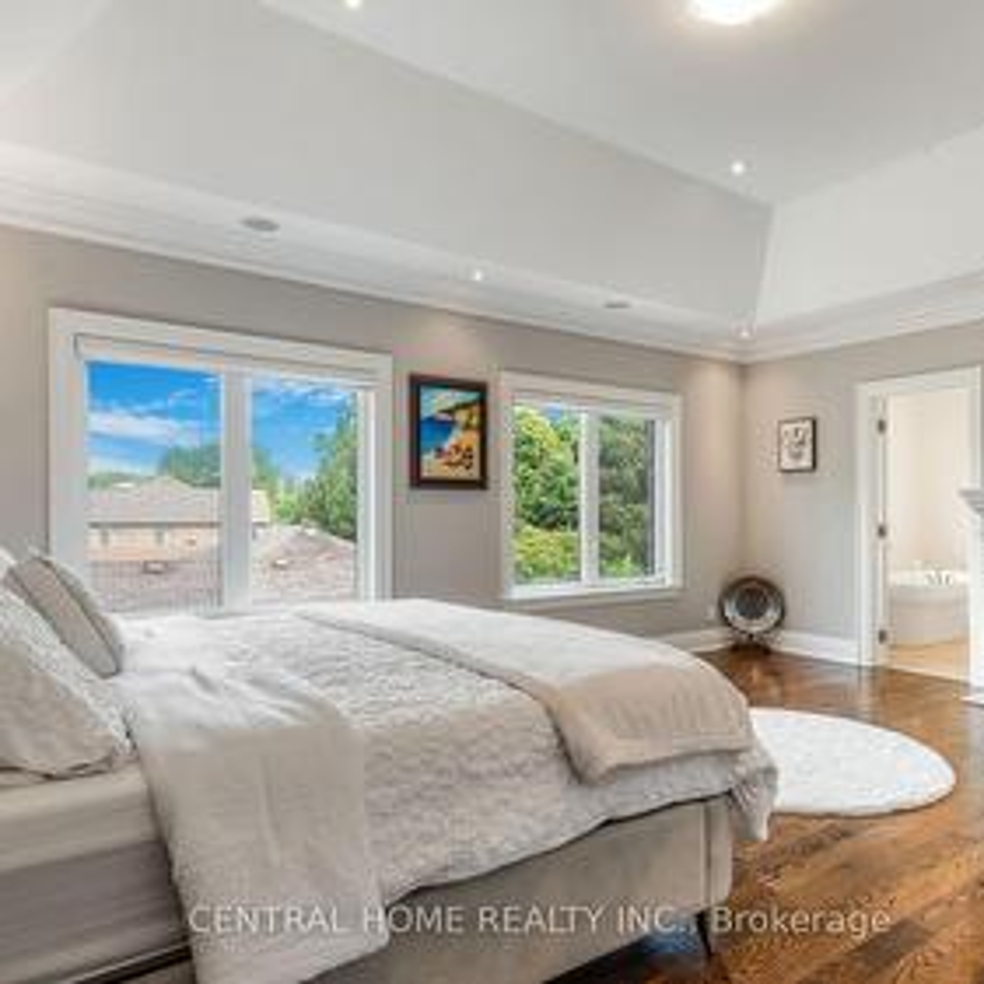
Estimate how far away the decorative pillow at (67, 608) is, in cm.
194.1
